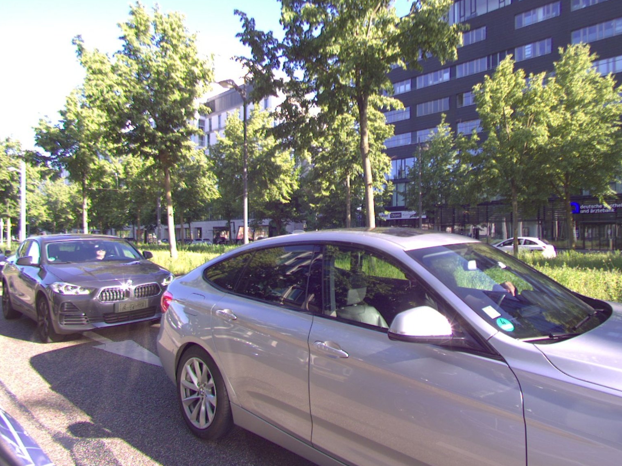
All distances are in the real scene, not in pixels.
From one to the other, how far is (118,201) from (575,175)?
44.1 m

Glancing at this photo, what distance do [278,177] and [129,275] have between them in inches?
997

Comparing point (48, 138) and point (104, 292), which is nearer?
point (104, 292)

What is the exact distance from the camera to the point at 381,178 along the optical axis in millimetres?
27201

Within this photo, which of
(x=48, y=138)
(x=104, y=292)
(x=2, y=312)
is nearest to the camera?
(x=104, y=292)

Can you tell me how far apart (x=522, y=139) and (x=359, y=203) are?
21.2m

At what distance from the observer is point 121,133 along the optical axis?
1672 centimetres

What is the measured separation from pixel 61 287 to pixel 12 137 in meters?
41.3

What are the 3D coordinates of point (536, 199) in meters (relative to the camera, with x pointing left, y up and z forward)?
(-14.49, 2.10, 25.42)

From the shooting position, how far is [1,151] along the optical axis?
37.3 m

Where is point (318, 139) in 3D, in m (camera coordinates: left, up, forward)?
(-0.22, 2.43, 10.94)

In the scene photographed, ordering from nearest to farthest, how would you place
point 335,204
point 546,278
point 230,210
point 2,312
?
point 546,278
point 2,312
point 335,204
point 230,210

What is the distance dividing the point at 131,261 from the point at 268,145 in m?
25.8

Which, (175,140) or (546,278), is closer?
(546,278)

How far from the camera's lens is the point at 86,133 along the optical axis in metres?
22.8

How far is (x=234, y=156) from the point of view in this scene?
3015cm

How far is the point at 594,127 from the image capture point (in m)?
23.7

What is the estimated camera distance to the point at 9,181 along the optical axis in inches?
1419

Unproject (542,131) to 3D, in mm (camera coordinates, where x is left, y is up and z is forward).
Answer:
(-10498, 4477, 17857)

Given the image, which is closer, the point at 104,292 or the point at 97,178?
the point at 104,292

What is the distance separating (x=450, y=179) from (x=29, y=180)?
3570 centimetres

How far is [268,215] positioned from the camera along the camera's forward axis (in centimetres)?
4374

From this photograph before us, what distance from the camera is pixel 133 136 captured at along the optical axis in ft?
55.1
